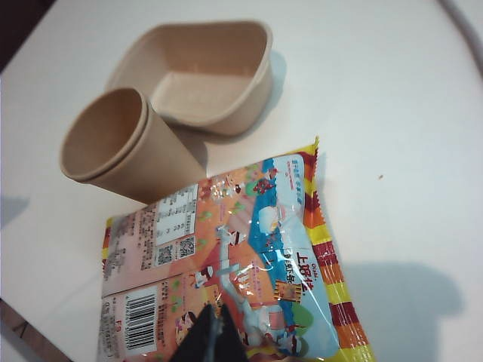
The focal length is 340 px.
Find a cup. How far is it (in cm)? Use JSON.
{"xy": [149, 166], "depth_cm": 24.3}
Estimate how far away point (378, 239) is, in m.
0.224
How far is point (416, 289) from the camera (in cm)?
20.2
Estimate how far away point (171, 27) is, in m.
0.363
